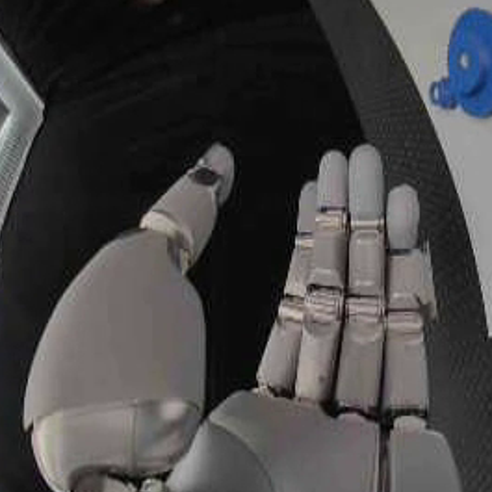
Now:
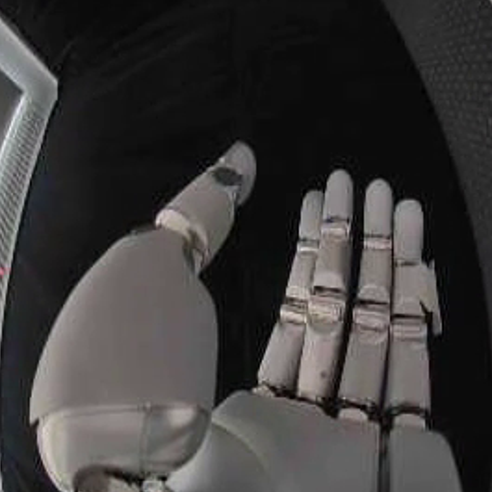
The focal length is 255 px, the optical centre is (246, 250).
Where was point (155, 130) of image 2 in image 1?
[134, 165]
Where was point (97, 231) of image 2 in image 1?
[74, 256]
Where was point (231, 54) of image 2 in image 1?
[208, 99]
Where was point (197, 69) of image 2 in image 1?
[177, 110]
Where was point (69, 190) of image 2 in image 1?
[49, 214]
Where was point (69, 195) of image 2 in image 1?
[49, 219]
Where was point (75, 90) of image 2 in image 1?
[60, 116]
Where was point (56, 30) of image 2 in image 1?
[47, 55]
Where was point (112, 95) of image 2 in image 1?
[95, 126]
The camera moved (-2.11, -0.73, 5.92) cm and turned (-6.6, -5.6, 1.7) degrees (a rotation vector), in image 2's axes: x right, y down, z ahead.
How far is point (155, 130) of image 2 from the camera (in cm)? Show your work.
Match in image 1: (134, 165)
Lens distortion: too large to triangulate
Estimated depth ≈ 94.0 cm
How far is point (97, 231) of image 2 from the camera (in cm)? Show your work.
Match in image 1: (74, 256)
Lens distortion: too large to triangulate
Estimated depth ≈ 95.1 cm
